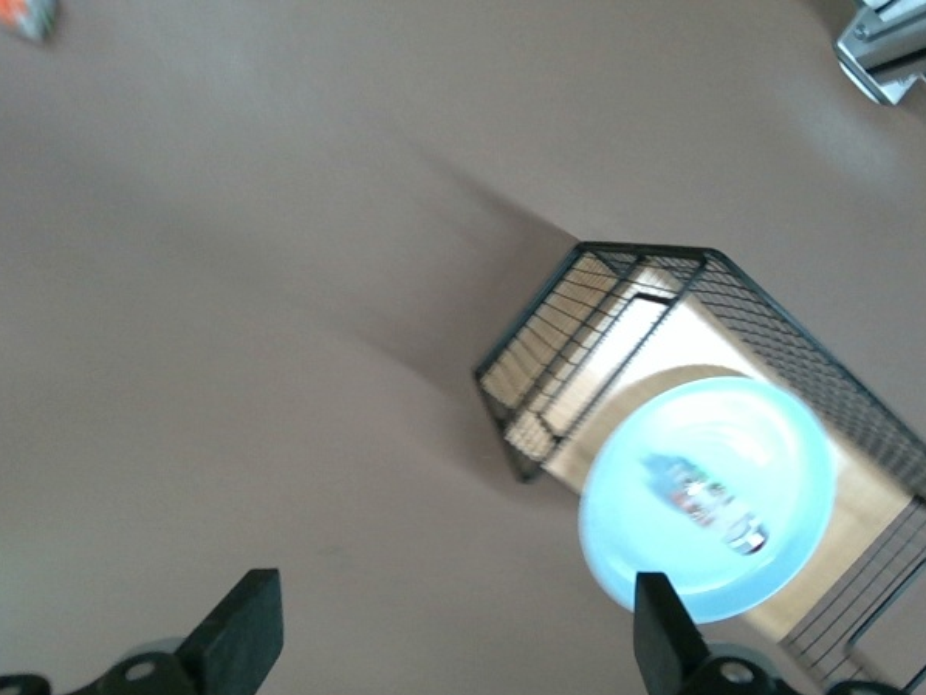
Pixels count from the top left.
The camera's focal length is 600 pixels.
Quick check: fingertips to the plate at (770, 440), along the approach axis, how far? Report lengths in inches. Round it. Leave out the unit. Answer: 10
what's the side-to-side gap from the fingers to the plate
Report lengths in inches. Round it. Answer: 8 to the right
